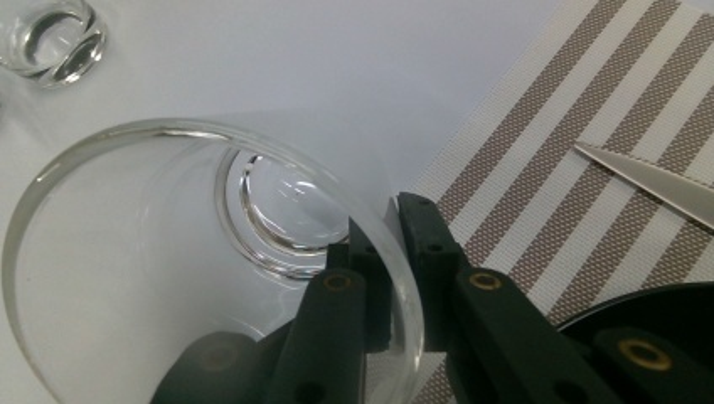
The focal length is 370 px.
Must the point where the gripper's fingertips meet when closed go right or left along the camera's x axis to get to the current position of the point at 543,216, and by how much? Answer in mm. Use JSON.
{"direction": "right", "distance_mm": 79}

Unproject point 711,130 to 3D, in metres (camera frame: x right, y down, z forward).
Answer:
(0.166, -0.033, 0.170)

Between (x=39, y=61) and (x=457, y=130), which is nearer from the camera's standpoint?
(x=457, y=130)

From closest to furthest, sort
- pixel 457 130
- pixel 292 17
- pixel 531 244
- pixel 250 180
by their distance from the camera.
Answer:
pixel 250 180
pixel 531 244
pixel 457 130
pixel 292 17

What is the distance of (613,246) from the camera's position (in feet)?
0.54

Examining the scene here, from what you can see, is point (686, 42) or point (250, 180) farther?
point (686, 42)

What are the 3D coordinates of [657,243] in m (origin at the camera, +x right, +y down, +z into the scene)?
(0.133, 0.018, 0.161)

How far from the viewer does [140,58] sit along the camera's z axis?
0.24m

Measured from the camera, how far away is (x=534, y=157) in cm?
18.0

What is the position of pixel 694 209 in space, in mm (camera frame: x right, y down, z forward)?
(149, 4, 160)

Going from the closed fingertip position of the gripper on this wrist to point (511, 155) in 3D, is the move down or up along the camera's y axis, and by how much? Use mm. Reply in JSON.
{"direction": "up", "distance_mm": 29}

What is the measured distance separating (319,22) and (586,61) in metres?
0.15

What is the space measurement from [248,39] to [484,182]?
0.17 meters

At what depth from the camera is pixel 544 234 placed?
0.17m

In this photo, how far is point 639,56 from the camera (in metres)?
0.19

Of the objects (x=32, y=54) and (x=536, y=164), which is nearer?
(x=536, y=164)

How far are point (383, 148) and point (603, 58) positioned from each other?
0.406 ft

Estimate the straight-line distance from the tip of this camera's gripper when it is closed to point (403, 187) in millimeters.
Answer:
77

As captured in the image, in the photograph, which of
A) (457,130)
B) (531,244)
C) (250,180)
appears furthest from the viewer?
(457,130)

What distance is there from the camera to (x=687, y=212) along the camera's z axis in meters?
0.16

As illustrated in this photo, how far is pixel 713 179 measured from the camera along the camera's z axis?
0.17 m

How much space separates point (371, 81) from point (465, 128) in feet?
0.19

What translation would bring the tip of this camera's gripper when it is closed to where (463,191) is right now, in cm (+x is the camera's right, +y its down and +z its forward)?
(4.4, -1.2, 6.8)

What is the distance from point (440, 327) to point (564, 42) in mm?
188

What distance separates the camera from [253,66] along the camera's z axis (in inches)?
8.75

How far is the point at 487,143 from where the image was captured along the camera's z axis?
0.609ft

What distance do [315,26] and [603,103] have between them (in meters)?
0.17
